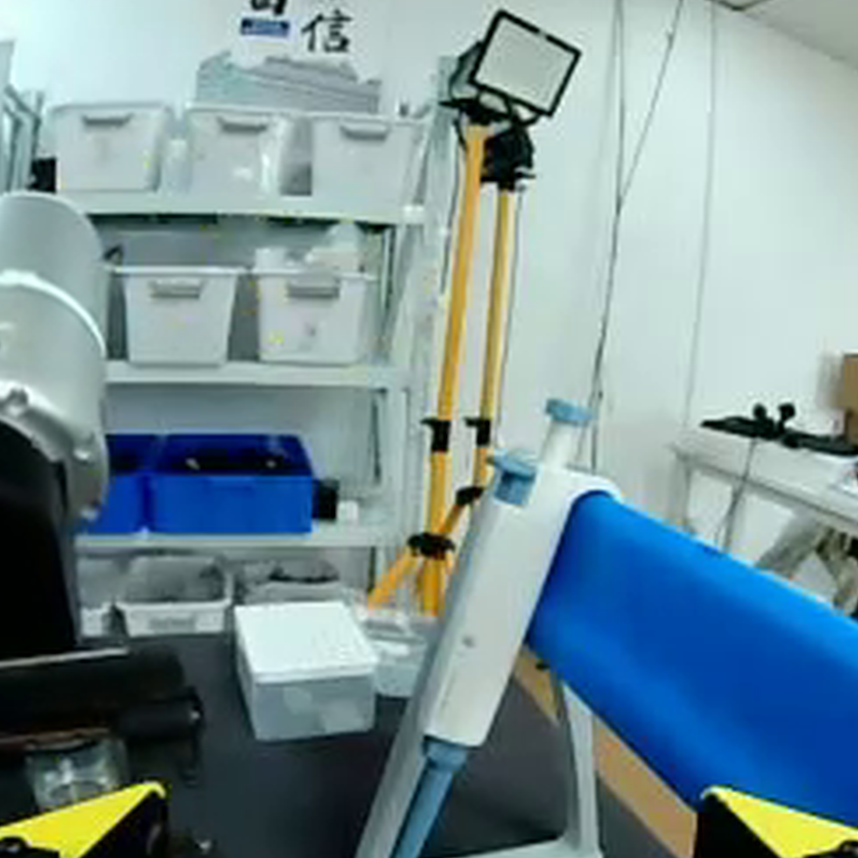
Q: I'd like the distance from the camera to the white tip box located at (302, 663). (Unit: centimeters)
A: 57.1 cm.
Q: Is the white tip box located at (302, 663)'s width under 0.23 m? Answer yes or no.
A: Yes.
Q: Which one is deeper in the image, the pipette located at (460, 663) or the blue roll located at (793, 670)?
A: The pipette.
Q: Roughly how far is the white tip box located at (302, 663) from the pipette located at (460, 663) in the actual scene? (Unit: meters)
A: 0.306 m.
